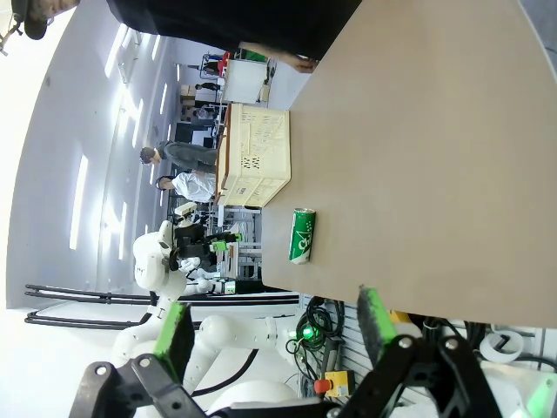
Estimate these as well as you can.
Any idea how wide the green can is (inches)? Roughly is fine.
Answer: About 2 inches, judging by the image.
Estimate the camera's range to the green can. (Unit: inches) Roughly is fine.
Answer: Looks like 30 inches.
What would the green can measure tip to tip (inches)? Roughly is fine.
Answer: 6 inches, roughly.
